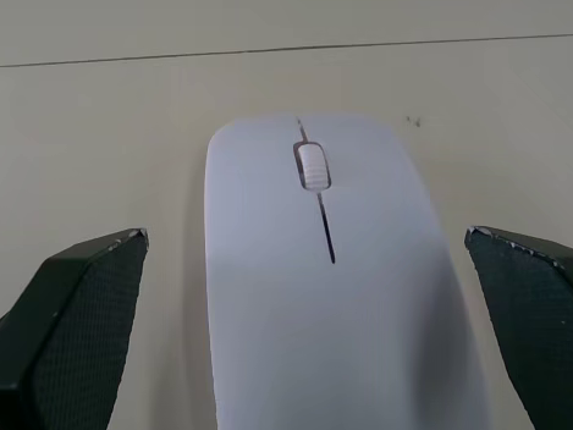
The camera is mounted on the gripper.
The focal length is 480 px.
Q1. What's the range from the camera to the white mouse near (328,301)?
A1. around 10.0 cm

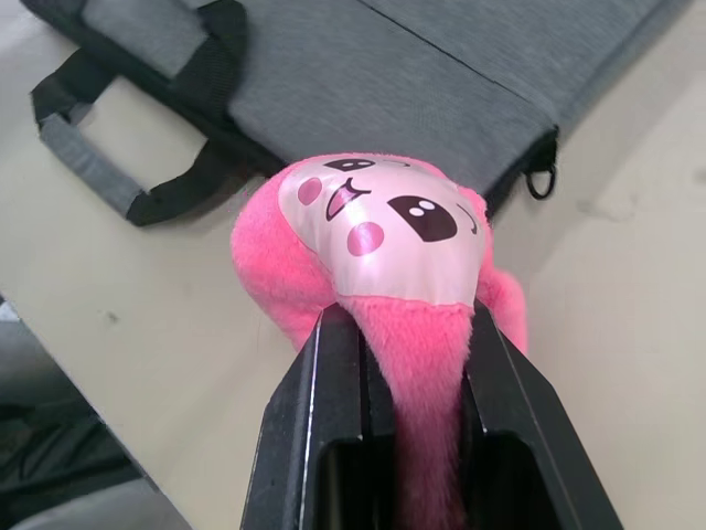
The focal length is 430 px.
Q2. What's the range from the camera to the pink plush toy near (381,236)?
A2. around 6.6 cm

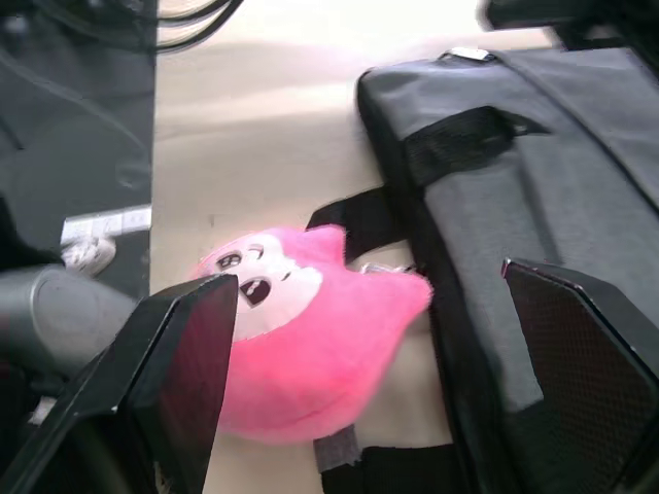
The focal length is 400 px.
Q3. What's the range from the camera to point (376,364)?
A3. around 12.0 cm

